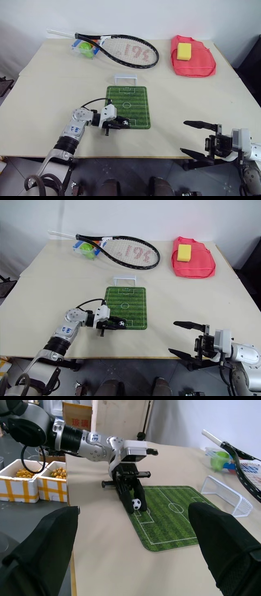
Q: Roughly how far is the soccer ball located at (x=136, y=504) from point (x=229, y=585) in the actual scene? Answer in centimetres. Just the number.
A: 25.2
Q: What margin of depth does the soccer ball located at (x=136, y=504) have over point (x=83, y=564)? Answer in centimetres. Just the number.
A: 11.3
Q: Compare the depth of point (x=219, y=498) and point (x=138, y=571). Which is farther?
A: point (x=219, y=498)
